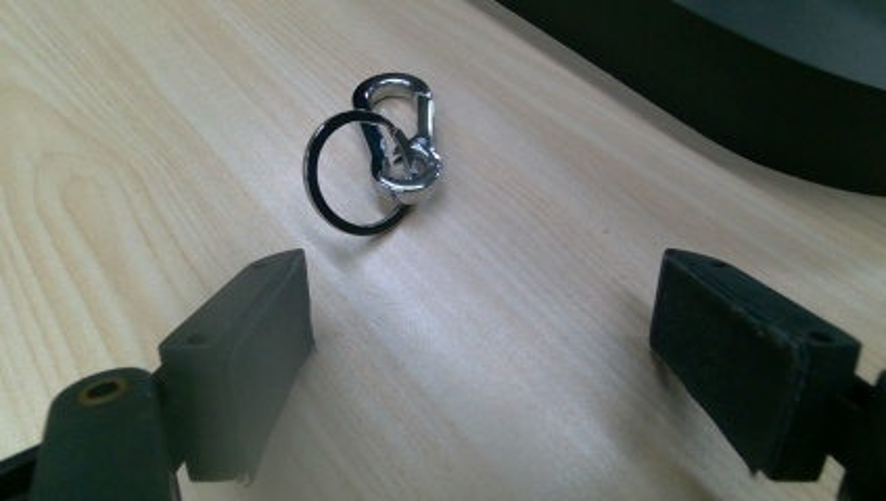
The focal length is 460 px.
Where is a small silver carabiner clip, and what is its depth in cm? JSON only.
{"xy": [408, 186], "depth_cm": 11.6}
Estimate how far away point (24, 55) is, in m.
0.15
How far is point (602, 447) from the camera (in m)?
0.09
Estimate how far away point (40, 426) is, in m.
0.09
